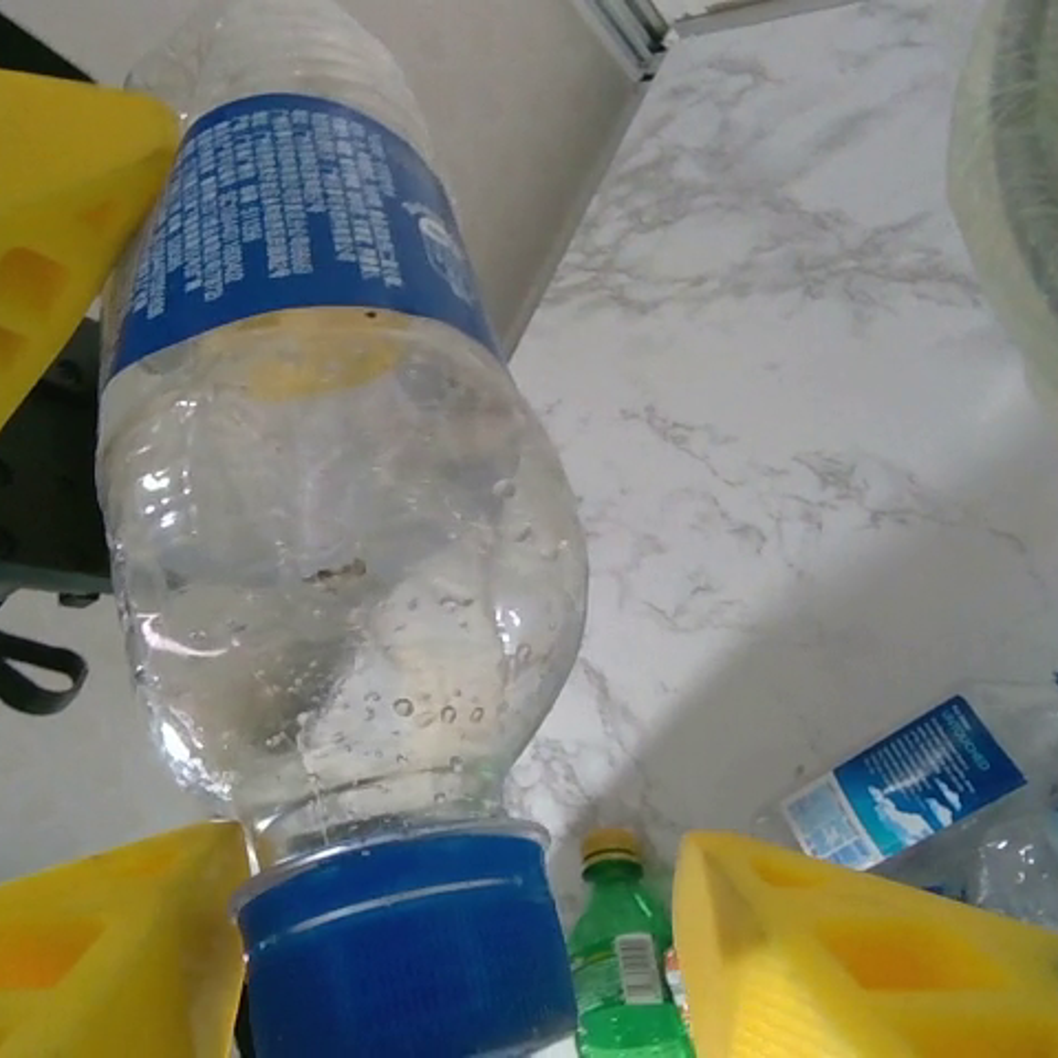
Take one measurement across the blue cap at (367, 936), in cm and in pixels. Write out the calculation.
Physical span ≈ 3.0 cm
Edge pixels: (243, 936), (563, 936)
Apparent span = 563 − 243 = 320 px
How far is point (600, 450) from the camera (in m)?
0.61
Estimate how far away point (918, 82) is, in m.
0.54
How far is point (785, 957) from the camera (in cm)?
6.4
